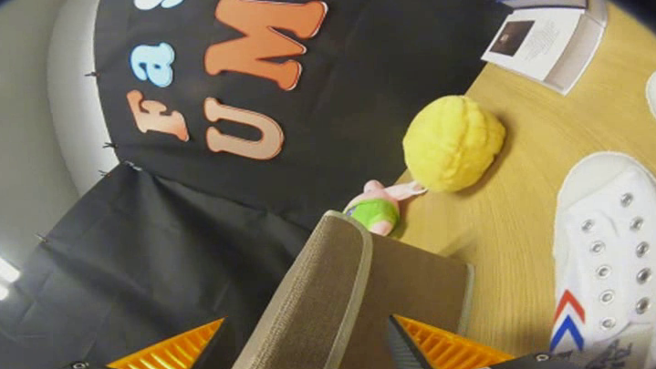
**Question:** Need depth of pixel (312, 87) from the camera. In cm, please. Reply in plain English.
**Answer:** The camera is 81.2 cm from pixel (312, 87).

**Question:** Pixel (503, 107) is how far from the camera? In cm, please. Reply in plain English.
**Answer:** About 35.9 cm from the camera.

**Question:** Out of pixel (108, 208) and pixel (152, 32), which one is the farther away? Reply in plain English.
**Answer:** Looks like pixel (108, 208).

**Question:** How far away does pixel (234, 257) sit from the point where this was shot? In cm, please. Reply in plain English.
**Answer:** I'd estimate 107.1 cm.

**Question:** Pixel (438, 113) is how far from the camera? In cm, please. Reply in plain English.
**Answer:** About 34.9 cm from the camera.

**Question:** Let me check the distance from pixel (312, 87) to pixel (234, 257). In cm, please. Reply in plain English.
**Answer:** Roughly 75.9 cm in a straight line.

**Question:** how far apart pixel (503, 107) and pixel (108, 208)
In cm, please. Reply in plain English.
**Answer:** About 132.1 cm.

